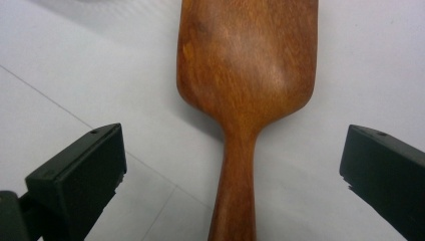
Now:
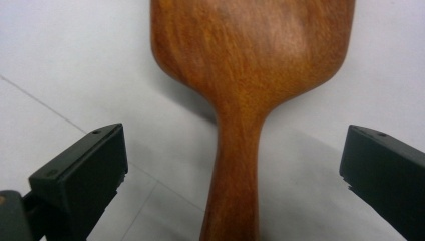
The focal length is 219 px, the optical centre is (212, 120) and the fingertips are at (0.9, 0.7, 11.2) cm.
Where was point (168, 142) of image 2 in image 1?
[185, 154]
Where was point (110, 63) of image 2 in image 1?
[141, 95]
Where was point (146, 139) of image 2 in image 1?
[167, 151]
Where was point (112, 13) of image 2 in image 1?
[144, 58]
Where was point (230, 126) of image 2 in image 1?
[233, 139]
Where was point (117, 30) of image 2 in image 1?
[148, 70]
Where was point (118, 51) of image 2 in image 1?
[148, 86]
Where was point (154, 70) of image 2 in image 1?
[176, 101]
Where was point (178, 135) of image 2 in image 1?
[193, 149]
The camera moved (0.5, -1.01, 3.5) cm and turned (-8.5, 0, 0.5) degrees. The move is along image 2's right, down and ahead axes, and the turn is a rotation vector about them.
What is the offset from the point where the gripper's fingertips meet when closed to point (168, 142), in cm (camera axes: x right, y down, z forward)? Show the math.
Match in image 1: (185, 154)
Lens distortion: small, but the point shifts too little to triangulate reliably
Depth by eye ~ 11.8 cm
Right of the camera = (x - centre x) * depth / focal length = (168 - 212) * 11.8 / 219 = -2.4 cm
Down from the camera = (y - centre y) * depth / focal length = (142 - 120) * 11.8 / 219 = 1.2 cm
From the fingertips = (right, down, depth) - fingertips = (-2.4, 1.2, 11.8) - (0.9, 0.7, 11.2) = (-3.3, 0.5, 0.6) cm
If I closed now, would that point be between the fingertips? maybe
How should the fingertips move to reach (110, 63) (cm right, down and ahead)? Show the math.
Match in image 1: (141, 95)
Lens distortion: small
Corrected for the turn = (141, 95) rotated by (8.5, 0, -0.5) degrees = (139, 62)
Shift in x = 139 - 110 = 29 px
Pixels from centre = 139 - 212 = -73 px
Depth = (focal length * move right - pixels from centre * move ahead) / shift = (219 * 0.5 - (-73) * 3.5) / 29 = (109.5 - (-255.5)) / 29 = 365 / 29 = 12.6 cm
Right of the camera = (x - centre x) * depth / focal length = (110 - 212) * 12.6 / 219 = -5.9 cm
Down from the camera = (y - centre y) * depth / focal length = (63 - 120) * 12.6 / 219 = -3.3 cm
From the fingertips = (right, down, depth) - fingertips = (-5.9, -3.3, 12.6) - (0.9, 0.7, 11.2) = (-6.8, -4.0, 1.4) cm
If I closed now, would that point be between the fingertips? no
